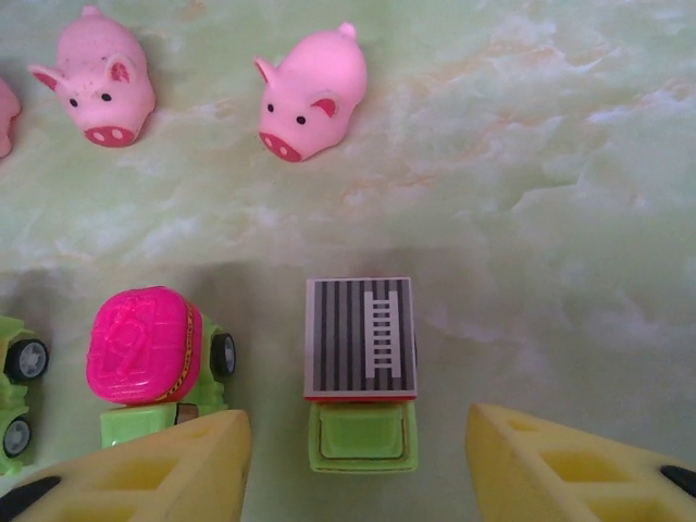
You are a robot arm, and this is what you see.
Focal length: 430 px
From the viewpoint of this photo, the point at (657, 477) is 6.0 centimeters away.
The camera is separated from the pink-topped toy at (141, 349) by 10.3 centimeters.
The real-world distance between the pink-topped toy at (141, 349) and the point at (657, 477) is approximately 10.5 centimeters.
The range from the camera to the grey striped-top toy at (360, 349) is 9.9 centimeters.
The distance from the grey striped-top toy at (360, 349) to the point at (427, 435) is 4.6 centimeters.
